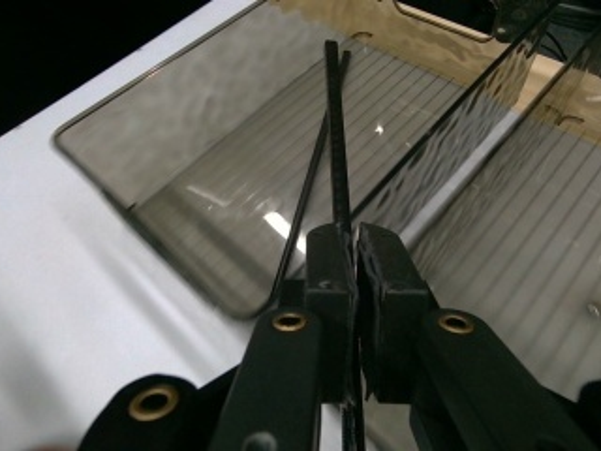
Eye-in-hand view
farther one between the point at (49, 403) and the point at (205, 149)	The point at (205, 149)
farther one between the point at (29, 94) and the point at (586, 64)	The point at (29, 94)
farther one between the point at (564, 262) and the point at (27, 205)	The point at (27, 205)
